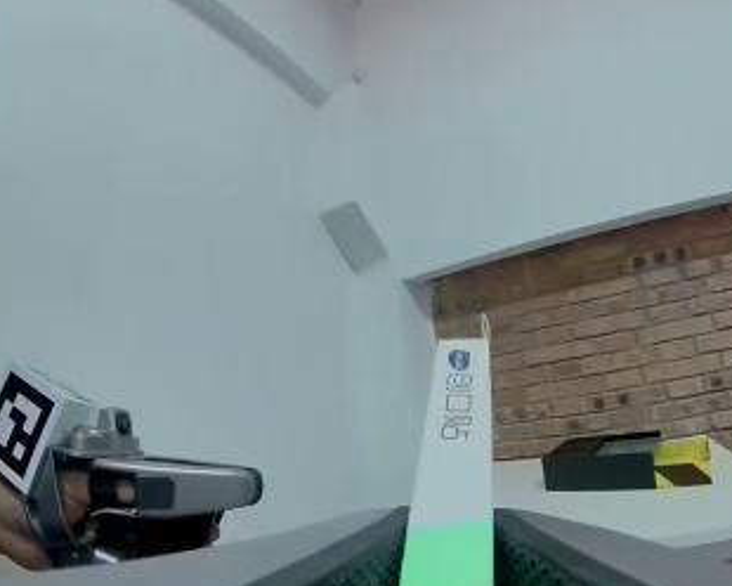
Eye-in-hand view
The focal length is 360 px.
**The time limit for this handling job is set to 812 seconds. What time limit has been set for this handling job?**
The time limit for this handling job is 812 seconds.

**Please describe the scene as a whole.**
A white item with a green lower end and small printed symbols stands between the dark jaws of a gripper in the foreground. At the left, a hand holds a grey device bearing a black and white square marker, while a black and yellow box rests on a pale surface at the right. Pale, plain surfaces and a brick wall form the background.

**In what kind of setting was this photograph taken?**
It was taken indoors, in a room with pale, plain surfaces and an area of exposed brick.

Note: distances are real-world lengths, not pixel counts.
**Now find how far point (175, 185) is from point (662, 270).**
Approximately 1348mm

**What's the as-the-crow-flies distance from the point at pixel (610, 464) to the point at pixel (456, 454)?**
Approximately 725mm

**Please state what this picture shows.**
The picture shows a white and green box-like item held upright between gripper jaws, with a hand holding a grey device at the left and a black and yellow box at the right.

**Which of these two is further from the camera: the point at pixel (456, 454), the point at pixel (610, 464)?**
The point at pixel (610, 464)

